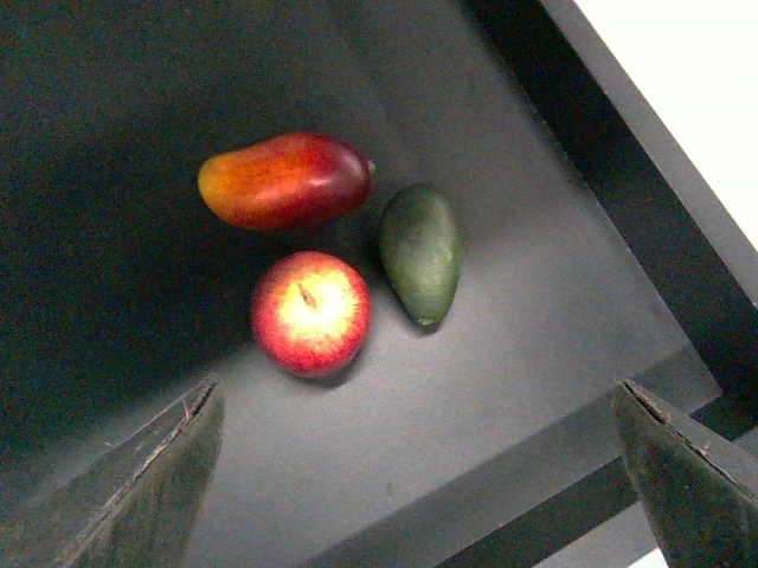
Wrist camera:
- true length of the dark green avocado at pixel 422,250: 10.2 centimeters.
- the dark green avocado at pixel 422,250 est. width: 5.5 centimeters.
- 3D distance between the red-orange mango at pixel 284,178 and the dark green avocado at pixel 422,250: 10.6 centimeters.
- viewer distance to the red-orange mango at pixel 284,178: 32.0 centimeters.
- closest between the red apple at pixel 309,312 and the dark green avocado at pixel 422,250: The red apple.
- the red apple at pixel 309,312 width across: 7.1 centimeters.
